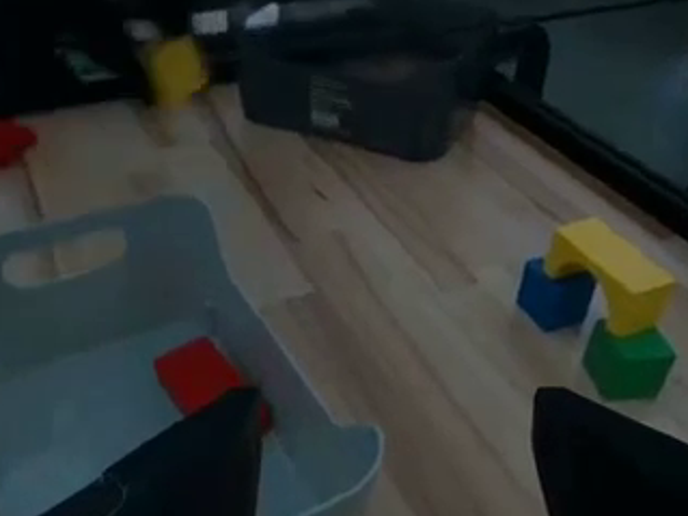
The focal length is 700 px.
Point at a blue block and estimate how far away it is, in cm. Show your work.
Position in the image: (553, 299)
Endpoints: (519, 286), (587, 309)
Span in pixels = sqrt((587 - 519)**2 + (309 - 286)**2) = 72 px
Actual span ~ 3.9 cm
Depth = focal length * actual span / span in pixels = 700 * 3.9 / 72 = 37.9 cm
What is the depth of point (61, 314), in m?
0.349
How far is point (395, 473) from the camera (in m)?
0.321
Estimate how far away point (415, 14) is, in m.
0.624
